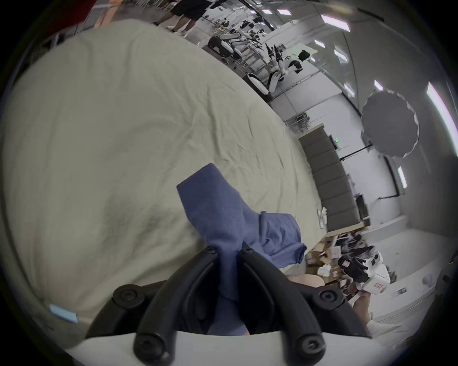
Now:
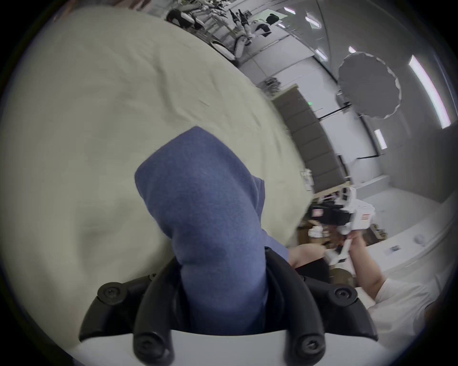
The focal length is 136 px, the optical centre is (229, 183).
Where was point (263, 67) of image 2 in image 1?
[294, 103]
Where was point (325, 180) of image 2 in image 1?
[339, 220]
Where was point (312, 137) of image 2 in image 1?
[332, 177]
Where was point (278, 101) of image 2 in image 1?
[304, 140]
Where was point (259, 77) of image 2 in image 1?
[290, 113]
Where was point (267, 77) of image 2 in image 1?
[297, 113]
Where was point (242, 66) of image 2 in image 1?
[274, 100]
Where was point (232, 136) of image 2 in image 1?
[259, 176]
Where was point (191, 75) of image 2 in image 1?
[232, 120]
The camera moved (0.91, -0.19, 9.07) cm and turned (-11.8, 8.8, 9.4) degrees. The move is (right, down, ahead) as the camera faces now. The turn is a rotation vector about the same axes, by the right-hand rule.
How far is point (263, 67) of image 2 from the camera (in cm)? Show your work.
Match in image 1: (294, 103)
Lens distortion: too large to triangulate
Depth ≈ 226.1 cm
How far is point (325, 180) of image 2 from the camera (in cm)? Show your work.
Match in image 1: (339, 220)
Lens distortion: too large to triangulate
Depth ≈ 105.9 cm
